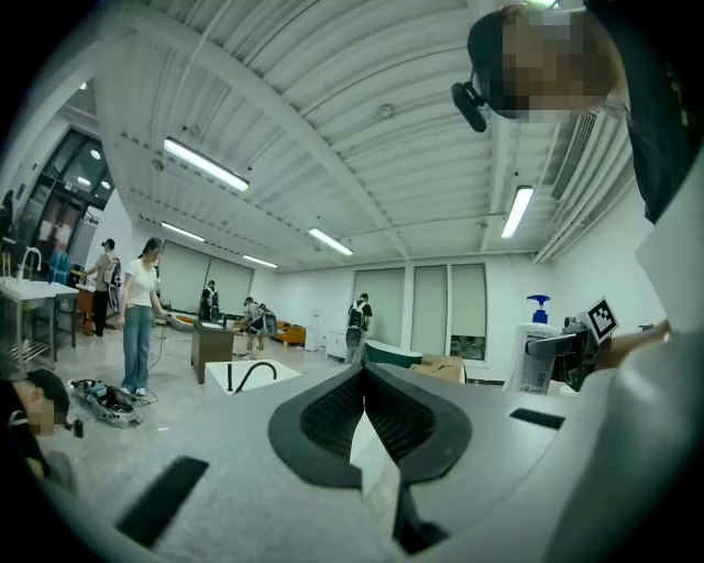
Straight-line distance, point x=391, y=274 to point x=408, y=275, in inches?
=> 19.3
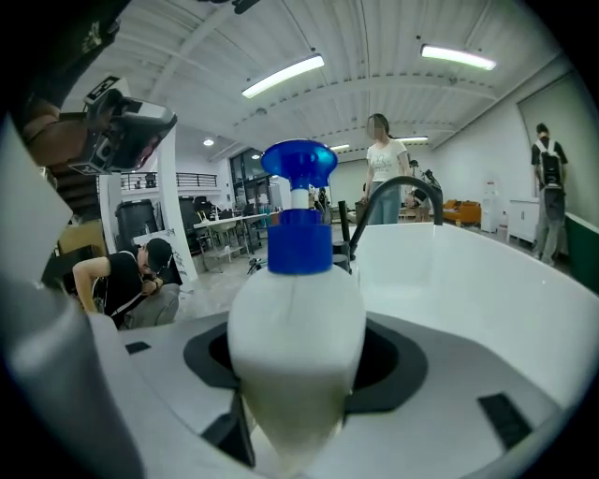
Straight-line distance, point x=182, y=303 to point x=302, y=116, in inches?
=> 156.7
